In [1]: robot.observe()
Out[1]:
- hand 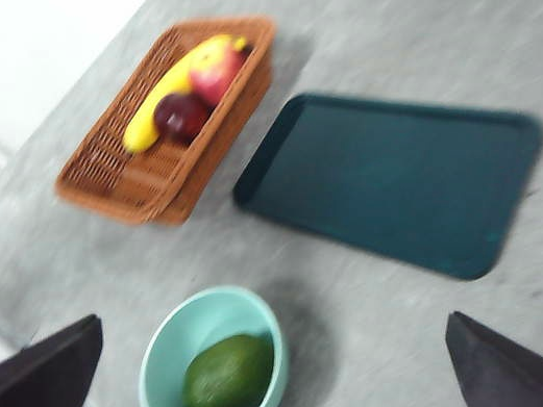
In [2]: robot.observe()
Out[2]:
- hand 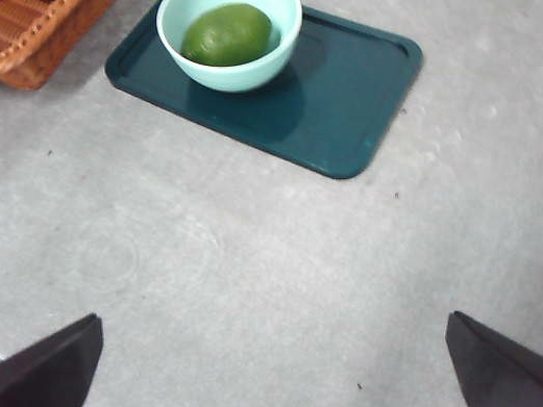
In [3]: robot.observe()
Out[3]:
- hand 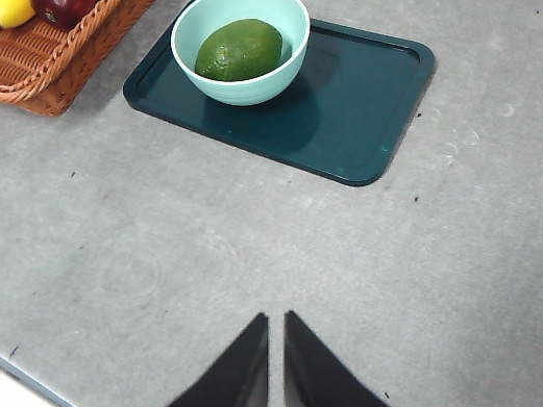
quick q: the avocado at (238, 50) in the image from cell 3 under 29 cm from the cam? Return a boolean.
False

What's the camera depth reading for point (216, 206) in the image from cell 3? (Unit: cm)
39.2 cm.

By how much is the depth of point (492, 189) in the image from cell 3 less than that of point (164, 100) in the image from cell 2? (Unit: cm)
5.9 cm.

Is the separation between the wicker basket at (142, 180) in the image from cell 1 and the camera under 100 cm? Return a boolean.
True

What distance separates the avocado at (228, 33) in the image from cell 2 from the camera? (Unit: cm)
38.7 cm.

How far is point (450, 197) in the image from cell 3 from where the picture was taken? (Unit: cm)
37.0 cm.

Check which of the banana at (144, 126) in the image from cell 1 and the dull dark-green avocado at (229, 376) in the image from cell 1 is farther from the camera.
The banana.

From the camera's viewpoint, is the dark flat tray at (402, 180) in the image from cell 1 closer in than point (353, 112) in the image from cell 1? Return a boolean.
True

